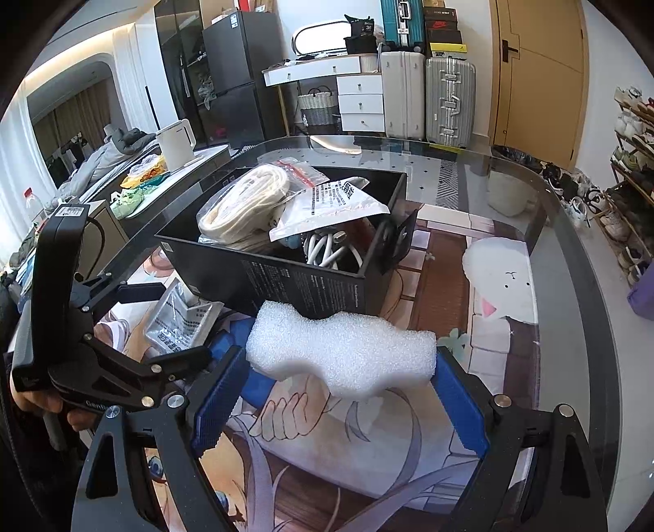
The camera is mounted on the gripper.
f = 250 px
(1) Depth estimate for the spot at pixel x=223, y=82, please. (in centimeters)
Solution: Roughly 158.2 centimeters.
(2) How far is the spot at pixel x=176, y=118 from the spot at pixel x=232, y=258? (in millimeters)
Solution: Roughly 3314 millimeters.
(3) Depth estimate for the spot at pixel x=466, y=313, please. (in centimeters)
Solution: Roughly 17.4 centimeters.
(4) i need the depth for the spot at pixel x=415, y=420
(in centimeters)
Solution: Roughly 12.9 centimeters.
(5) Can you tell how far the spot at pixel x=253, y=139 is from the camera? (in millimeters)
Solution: Roughly 2006 millimeters.
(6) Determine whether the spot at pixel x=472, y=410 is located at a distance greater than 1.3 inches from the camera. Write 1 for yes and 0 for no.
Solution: 1
